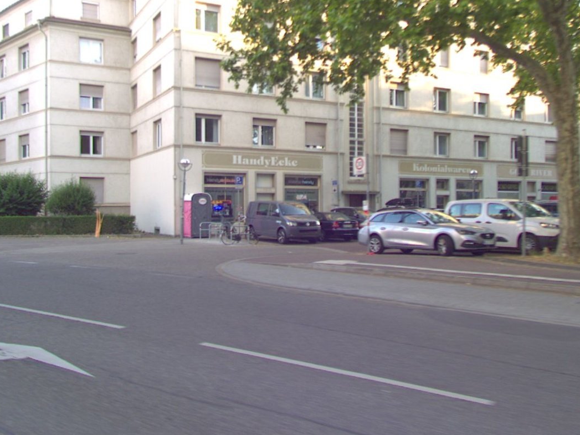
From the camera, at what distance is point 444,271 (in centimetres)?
1303

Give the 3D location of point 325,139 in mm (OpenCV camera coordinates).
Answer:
(2107, -4629, 34116)

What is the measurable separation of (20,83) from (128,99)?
766 cm

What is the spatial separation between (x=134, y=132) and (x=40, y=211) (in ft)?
29.1

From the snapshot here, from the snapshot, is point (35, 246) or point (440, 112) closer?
point (35, 246)

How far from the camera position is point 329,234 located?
2651cm

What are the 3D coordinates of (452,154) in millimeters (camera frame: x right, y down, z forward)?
(11123, -4242, 39483)

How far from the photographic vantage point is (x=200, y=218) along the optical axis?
28.4 m

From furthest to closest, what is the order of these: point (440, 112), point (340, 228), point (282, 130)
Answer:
1. point (440, 112)
2. point (282, 130)
3. point (340, 228)

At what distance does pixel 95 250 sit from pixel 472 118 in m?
29.1

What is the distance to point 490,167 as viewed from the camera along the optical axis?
136 ft

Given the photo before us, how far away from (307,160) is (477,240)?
1788 centimetres

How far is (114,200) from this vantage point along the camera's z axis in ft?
118

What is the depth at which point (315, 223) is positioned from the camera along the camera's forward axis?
1004 inches

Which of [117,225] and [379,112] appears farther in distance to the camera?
[379,112]

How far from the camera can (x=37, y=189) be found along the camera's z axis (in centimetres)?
3044

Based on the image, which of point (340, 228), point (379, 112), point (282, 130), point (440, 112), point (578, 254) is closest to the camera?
point (578, 254)

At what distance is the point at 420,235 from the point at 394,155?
20.1 meters

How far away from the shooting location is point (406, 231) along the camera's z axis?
1778 centimetres

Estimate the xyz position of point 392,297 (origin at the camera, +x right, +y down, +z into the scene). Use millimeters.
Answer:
(1783, 1370, 10006)

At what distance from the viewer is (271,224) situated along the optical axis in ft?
86.1

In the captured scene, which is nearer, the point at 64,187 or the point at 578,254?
the point at 578,254

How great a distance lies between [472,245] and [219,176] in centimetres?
1698
